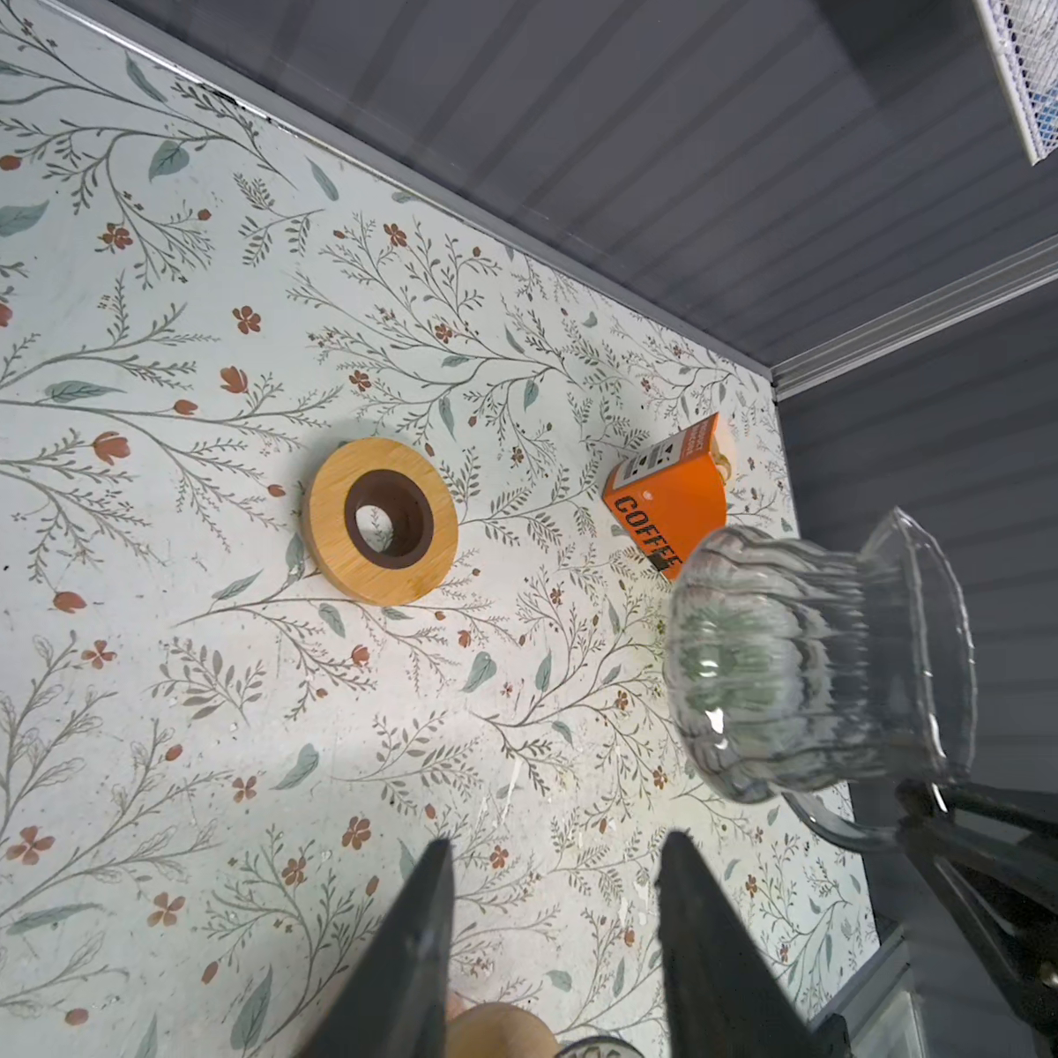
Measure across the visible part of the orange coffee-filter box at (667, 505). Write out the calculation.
Actual size ≈ 11.4 cm
Edge pixels: (630, 534), (734, 457)
Size in the image = √((734 - 630)² + (534 - 457)²) = 129 px
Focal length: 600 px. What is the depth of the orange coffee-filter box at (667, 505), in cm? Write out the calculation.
Depth = focal length · actual size / size in the image = 600 · 11.4 / 129 = 53.0 cm
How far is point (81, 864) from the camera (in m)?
0.26
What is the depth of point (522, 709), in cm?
44.0
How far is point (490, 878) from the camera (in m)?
0.39
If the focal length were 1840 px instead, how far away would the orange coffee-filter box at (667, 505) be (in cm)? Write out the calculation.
Depth = focal length · actual size / size in the image = 1840 · 11.4 / 129 = 162.6 cm
